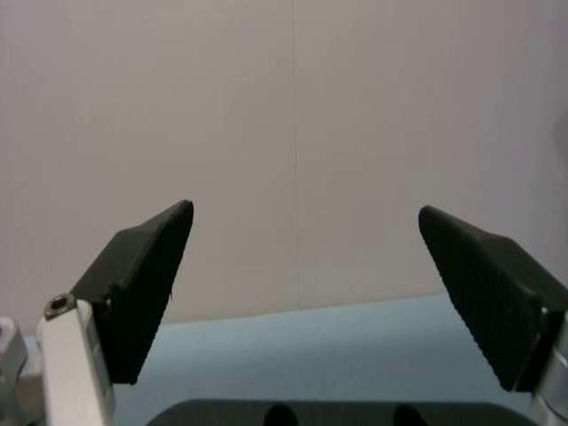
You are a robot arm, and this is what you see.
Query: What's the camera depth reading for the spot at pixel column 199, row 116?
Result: 53.6 cm
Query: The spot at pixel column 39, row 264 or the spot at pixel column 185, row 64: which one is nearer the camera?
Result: The spot at pixel column 185, row 64
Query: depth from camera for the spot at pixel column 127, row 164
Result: 55.8 cm
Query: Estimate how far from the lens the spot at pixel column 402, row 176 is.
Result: 60.6 cm
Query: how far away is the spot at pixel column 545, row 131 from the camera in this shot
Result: 65.2 cm
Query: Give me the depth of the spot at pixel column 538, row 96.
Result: 65.2 cm
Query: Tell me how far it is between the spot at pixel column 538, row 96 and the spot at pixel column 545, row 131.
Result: 6.3 cm
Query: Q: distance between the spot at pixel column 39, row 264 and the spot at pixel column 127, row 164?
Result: 34.3 cm
